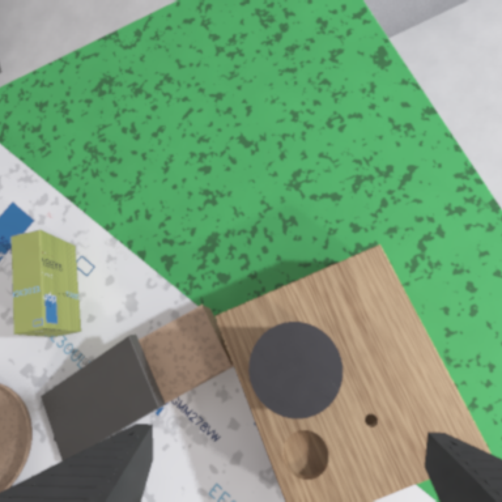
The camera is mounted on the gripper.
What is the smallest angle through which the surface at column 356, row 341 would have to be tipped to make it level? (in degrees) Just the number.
0

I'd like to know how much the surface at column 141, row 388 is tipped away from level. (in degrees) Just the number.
18

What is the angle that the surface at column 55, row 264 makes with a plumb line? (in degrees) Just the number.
0

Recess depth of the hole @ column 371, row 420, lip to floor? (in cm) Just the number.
0.8

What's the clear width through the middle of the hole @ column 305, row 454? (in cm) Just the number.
2.3

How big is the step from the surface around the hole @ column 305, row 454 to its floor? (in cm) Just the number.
0.8

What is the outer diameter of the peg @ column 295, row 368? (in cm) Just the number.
4.2

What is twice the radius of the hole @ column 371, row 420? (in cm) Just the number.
0.7

